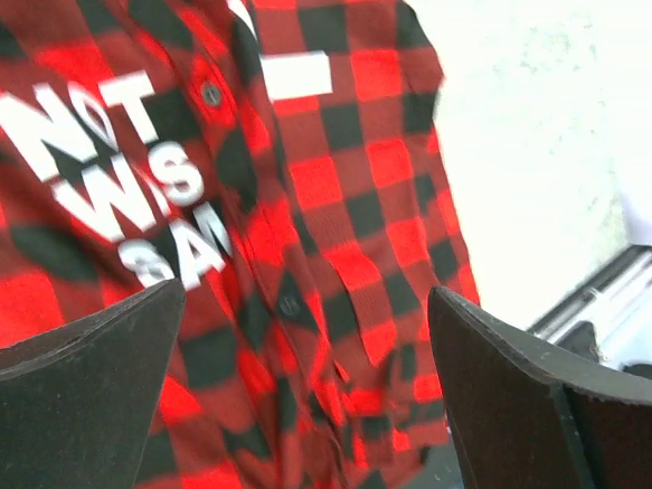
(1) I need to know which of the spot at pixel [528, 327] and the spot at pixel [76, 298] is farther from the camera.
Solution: spot at pixel [528, 327]
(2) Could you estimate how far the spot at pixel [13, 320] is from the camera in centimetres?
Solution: 23.9
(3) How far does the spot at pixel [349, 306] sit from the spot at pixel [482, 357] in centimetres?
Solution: 24.4
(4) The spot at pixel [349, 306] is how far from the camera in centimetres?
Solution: 34.1
